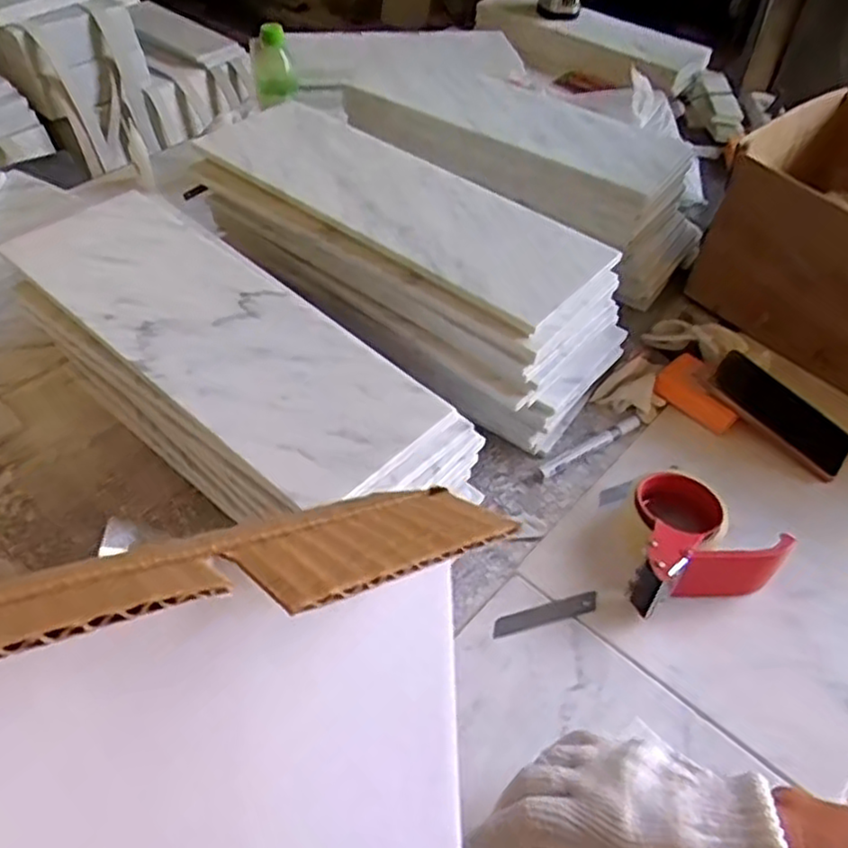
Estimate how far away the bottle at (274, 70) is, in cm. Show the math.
Edge pixels: (261, 25), (282, 101)
True size: about 10.7 cm
Size in the image = sqrt((282 - 261)^2 + (101 - 25)^2) = 79 px
Focal length: about 710 px
Depth = focal length * true size / size in the image = 710 * 10.7 / 79 = 96.2 cm
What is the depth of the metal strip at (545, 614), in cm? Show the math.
Edge pixels: (493, 628), (596, 600)
True size: about 9.3 cm
Size in the image = sqrt((596 - 493)^2 + (628 - 600)^2) = 107 px
Depth = focal length * true size / size in the image = 710 * 9.3 / 107 = 61.7 cm
